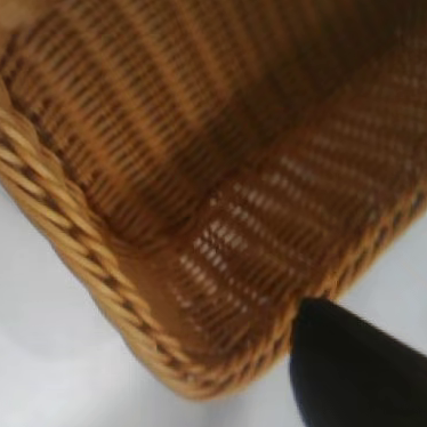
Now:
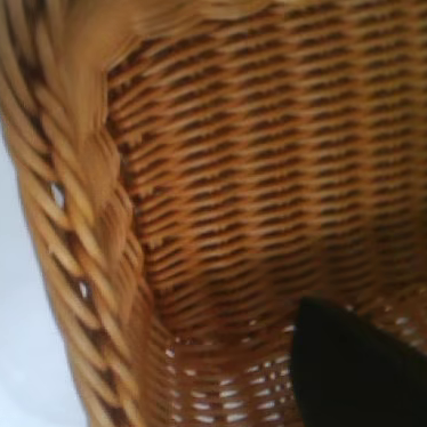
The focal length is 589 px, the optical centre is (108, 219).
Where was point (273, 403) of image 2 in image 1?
[220, 257]
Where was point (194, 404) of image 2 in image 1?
[167, 283]
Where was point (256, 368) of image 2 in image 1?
[199, 240]
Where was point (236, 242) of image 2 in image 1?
[145, 154]
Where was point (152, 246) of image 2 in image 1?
[86, 183]
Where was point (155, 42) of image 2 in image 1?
[20, 29]
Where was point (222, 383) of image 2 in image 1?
[181, 261]
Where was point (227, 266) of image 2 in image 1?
[147, 175]
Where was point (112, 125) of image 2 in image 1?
[16, 104]
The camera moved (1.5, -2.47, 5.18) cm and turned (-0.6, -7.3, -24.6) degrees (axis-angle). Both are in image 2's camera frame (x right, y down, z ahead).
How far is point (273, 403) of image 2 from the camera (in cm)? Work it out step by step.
Same point in image 1: (220, 257)
Lens distortion: small
Corrected for the turn = (220, 257) rotated by (0.6, 7.3, 24.6) degrees = (272, 313)
Shift in y = 313 - 403 = -90 px
Pixels from centre = 313 - 219 = 94 px
Depth = (focal length * move down - pixels from centre * move ahead) / shift = (589 * (-2.47) - 94 * 5.18) / (-90) = (-1454.83 - 486.92) / (-90) = -1941.75 / (-90) = 21.6 cm
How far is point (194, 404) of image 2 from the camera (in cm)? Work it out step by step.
Same point in image 1: (167, 283)
Lens distortion: small
Corrected for the turn = (167, 283) rotated by (0.6, 7.3, 24.6) degrees = (210, 313)
Shift in y = 313 - 404 = -91 px
Pixels from centre = 313 - 219 = 94 px
Depth = (focal length * move down - pixels from centre * move ahead) / shift = (589 * (-2.47) - 94 * 5.18) / (-91) = (-1454.83 - 486.92) / (-91) = -1941.75 / (-91) = 21.3 cm
